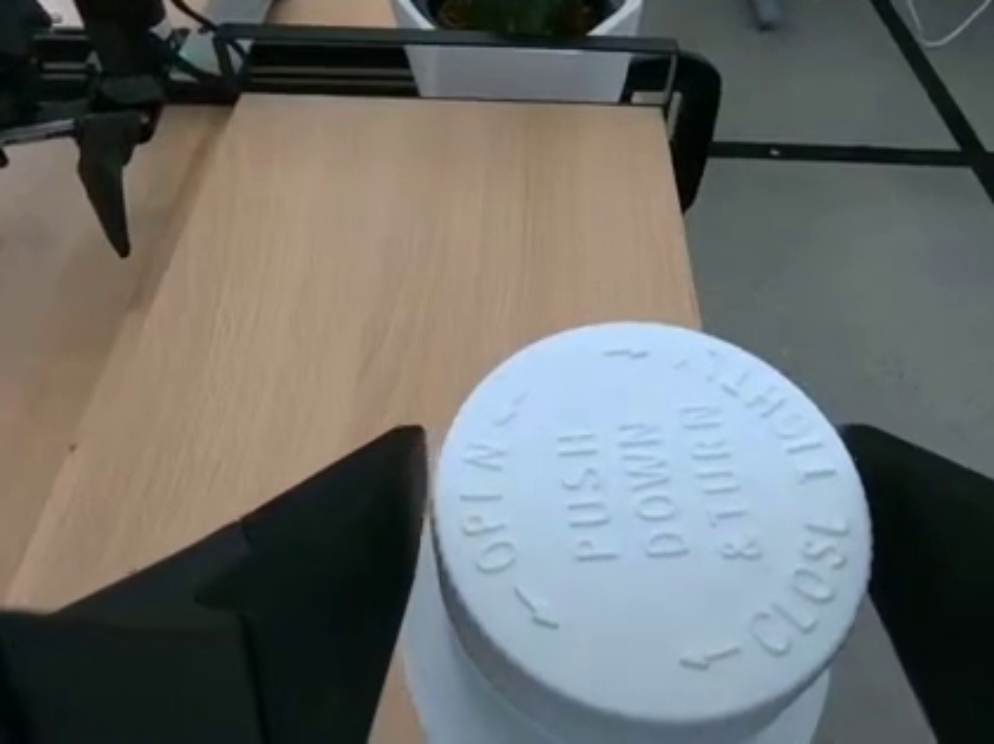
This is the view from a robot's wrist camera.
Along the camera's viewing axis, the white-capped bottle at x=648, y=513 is 3.3 inches out.
